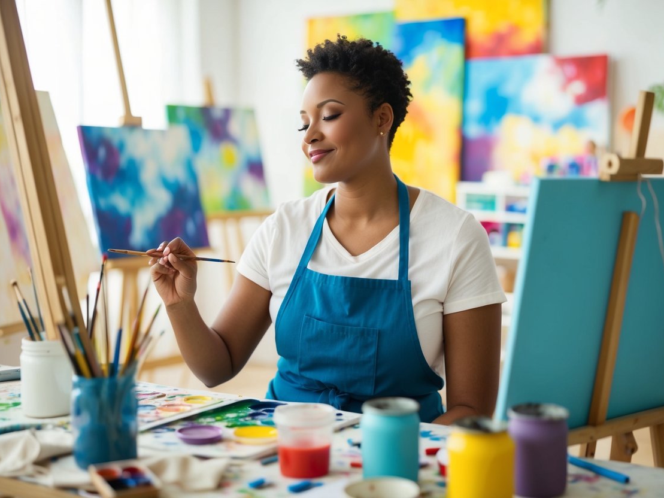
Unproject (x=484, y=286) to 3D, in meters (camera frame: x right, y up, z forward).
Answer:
(0.35, -0.08, 1.80)

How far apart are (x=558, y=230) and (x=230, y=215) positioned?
3.26 metres

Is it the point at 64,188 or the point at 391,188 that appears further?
the point at 64,188

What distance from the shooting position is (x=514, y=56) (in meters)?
4.13

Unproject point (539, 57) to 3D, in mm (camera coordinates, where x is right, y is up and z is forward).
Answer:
(1056, 975, 4050)

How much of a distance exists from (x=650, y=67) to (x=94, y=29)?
2.77 m

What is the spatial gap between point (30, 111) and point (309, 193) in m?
3.47

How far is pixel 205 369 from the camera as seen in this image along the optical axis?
1940 millimetres

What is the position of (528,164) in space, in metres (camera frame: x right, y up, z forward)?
(1.02, 0.44, 4.12)

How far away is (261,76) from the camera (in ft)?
16.8

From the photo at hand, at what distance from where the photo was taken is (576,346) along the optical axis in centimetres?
136

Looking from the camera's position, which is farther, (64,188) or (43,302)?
(64,188)

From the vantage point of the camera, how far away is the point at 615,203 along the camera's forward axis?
1365mm

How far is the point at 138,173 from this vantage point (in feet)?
11.7

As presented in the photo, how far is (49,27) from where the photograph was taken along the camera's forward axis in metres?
3.83

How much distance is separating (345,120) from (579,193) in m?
0.74

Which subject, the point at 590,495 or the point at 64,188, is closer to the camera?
the point at 590,495

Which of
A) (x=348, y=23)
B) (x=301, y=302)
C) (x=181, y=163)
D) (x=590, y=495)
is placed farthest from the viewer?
(x=348, y=23)

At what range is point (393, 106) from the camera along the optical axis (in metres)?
2.03

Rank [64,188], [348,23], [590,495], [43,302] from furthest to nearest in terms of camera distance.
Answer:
[348,23]
[64,188]
[43,302]
[590,495]

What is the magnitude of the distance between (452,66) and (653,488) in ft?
11.3

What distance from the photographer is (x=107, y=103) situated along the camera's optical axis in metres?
4.20

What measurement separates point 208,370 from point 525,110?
2709 mm
